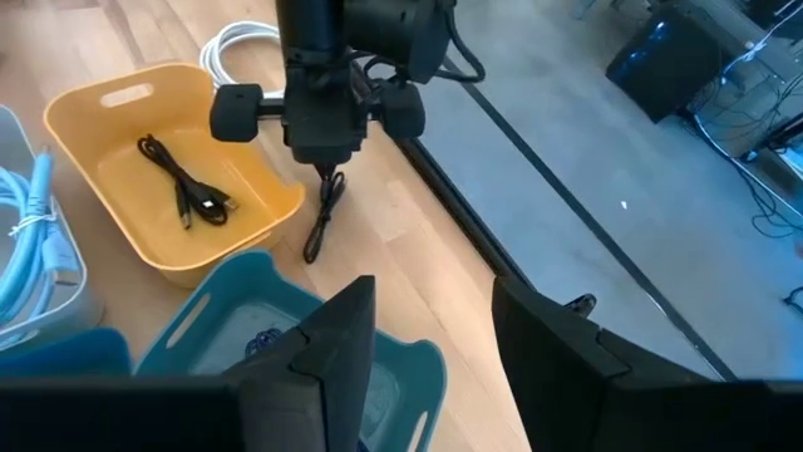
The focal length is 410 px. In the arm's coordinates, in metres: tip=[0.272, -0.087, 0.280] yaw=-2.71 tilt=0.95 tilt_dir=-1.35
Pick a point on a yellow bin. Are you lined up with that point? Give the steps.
Yellow bin: pixel (148, 239)
Where the gripper would land if lowered straight down: (316, 420)
Offset right in the image ≈ -0.176 m
Offset up in the image ≈ 0.149 m
Image right, in the arm's axes = (cos(yaw), sin(yaw)) = (cos(-2.71), sin(-2.71)) = (-0.908, -0.418)
Image up, in the arm's axes = (-sin(yaw), cos(yaw)) = (0.418, -0.908)
Move = offset right × image right + offset up × image up = -0.176 × (-0.908, -0.418) + 0.149 × (0.418, -0.908) = (0.222, -0.062) m
Goal = tip + move = (0.272, -0.087) + (0.222, -0.062) = (0.494, -0.149) m
Length of the move = √(0.222² + (-0.062)²) = 0.230 m
Lined up (within 0.02 m)? 0.230 ≥ 0.02, so no
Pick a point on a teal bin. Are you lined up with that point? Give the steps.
Teal bin: pixel (215, 329)
Where the gripper would land if lowered straight down: (316, 420)
Offset right in the image ≈ -0.097 m
Offset up in the image ≈ 0.067 m
Image right, in the arm's axes = (cos(yaw), sin(yaw)) = (cos(-2.71), sin(-2.71)) = (-0.908, -0.418)
Image up, in the arm's axes = (-sin(yaw), cos(yaw)) = (0.418, -0.908)
Move = offset right × image right + offset up × image up = -0.097 × (-0.908, -0.418) + 0.067 × (0.418, -0.908) = (0.116, -0.020) m
Goal = tip + move = (0.272, -0.087) + (0.116, -0.020) = (0.388, -0.107) m
Length of the move = √(0.116² + (-0.020)²) = 0.118 m
Lined up (within 0.02 m)? 0.118 ≥ 0.02, so no
